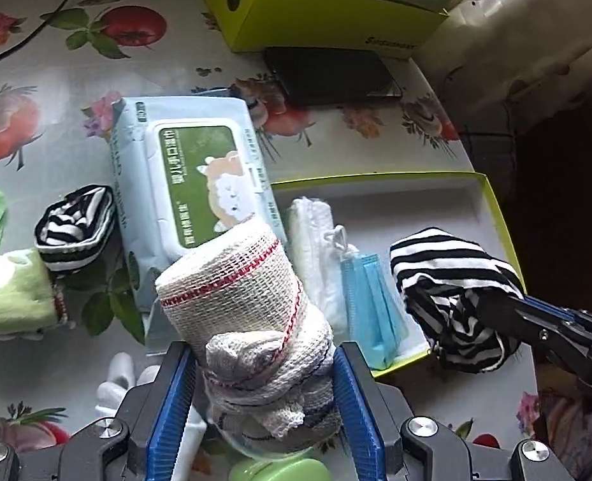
> Where along the depth axis is the point at 88,129, counting from the camera? Give it in centimeters. Leave out the unit.
26.8
> I want to know how far the point at 347,460 is from the point at 337,341. Give it in centimeters. Leave out the unit.
9.8
> For this image, determine the depth of the point at 337,341. Give it in centimeters. Leave out the unit.
28.8
> What depth would a depth sensor at the camera report for the point at 78,118? Give it in centimeters. Leave out the unit.
26.7
> Is the point at 262,204 nearer the camera than the point at 368,163, or is it the reverse?
point at 262,204
> Depth check: which is nearer the camera, the point at 288,158 or the point at 347,460?
point at 347,460
